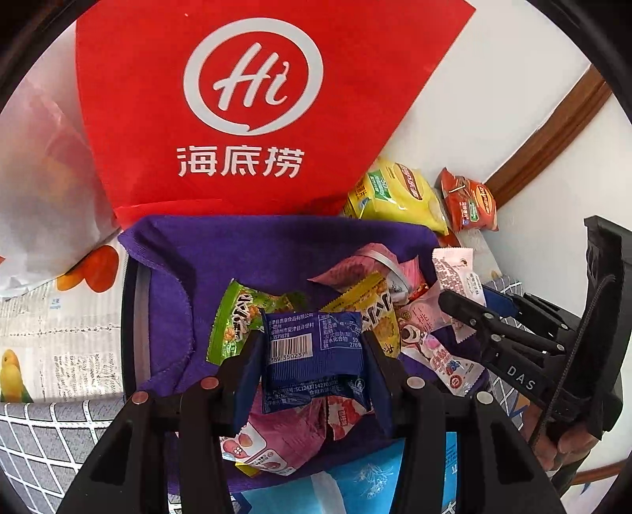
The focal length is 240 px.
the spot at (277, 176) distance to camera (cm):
18.2
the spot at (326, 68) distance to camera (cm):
10.8
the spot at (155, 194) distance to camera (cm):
15.8
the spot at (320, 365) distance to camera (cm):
10.7
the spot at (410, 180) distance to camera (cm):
31.3
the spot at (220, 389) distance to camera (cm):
6.9
